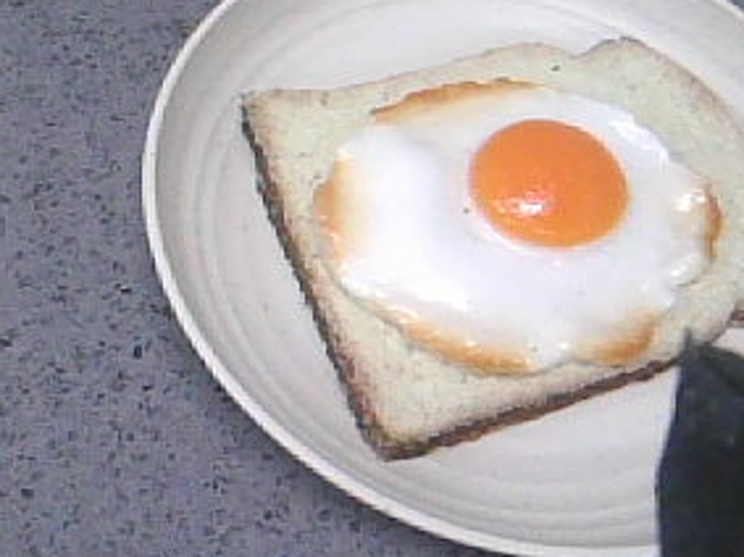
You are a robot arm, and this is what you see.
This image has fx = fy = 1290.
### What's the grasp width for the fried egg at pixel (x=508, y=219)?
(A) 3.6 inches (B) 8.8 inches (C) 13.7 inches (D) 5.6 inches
A

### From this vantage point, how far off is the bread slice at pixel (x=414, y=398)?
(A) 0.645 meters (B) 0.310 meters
B

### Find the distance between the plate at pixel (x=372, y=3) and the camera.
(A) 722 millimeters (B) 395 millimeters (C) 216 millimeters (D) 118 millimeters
B

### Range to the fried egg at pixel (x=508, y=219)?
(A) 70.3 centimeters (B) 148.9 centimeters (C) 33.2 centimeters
C

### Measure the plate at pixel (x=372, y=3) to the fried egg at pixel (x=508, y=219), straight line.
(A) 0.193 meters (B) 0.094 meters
B

